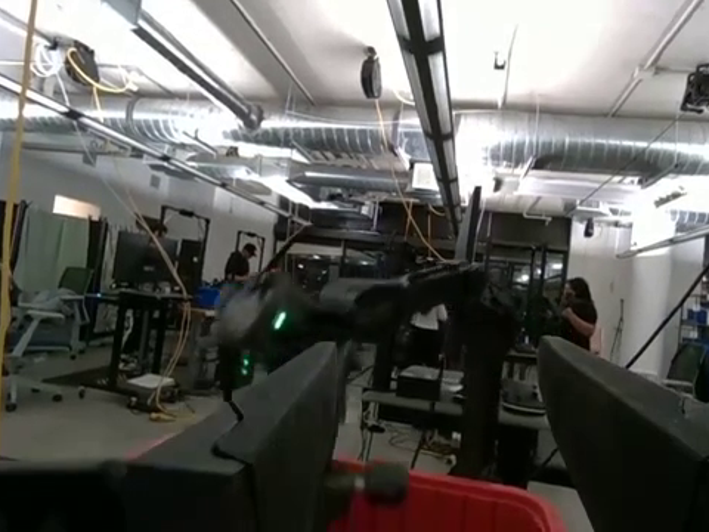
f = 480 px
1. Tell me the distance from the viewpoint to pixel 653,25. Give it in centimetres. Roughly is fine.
~283 centimetres
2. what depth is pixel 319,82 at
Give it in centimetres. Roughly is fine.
~406 centimetres
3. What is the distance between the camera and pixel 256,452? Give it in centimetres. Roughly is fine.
~6 centimetres
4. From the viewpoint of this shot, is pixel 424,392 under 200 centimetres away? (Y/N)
Y
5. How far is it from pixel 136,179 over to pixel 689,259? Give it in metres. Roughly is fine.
~6.04 metres
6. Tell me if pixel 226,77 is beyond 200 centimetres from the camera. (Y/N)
Y
